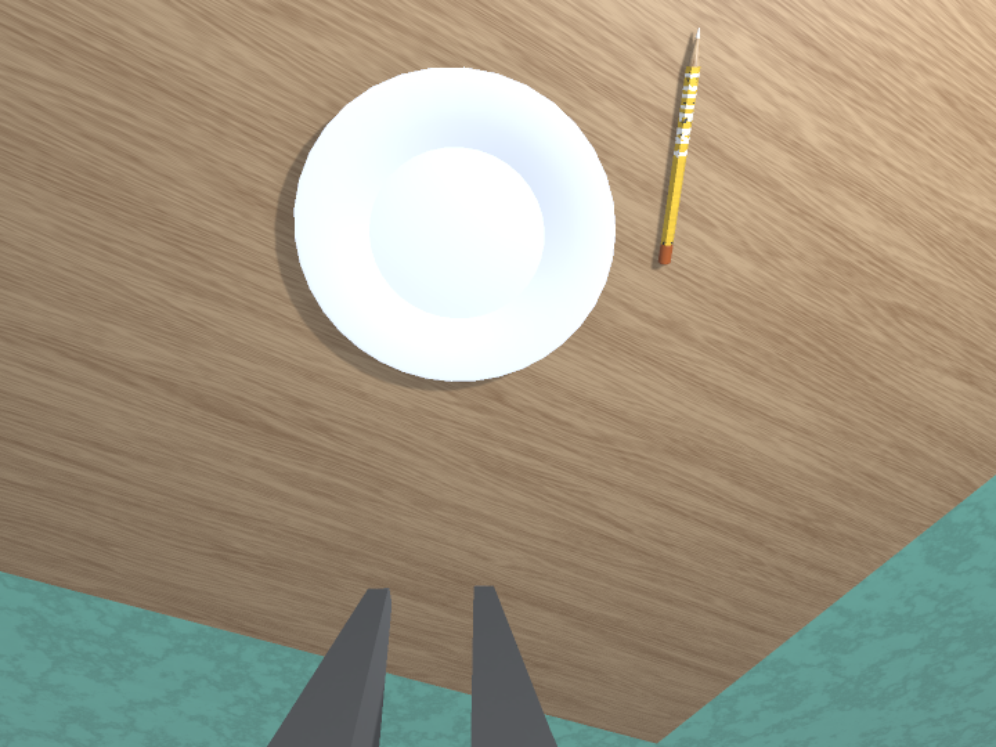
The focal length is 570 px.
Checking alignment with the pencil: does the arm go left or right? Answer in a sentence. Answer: Relative to my fingers, the pencil is on my right.
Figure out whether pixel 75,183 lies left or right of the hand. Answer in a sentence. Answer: To bring the tool in line with pixel 75,183, nudge it left.
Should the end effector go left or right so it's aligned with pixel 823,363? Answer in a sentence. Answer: Relative to my fingers, pixel 823,363 is on my right.
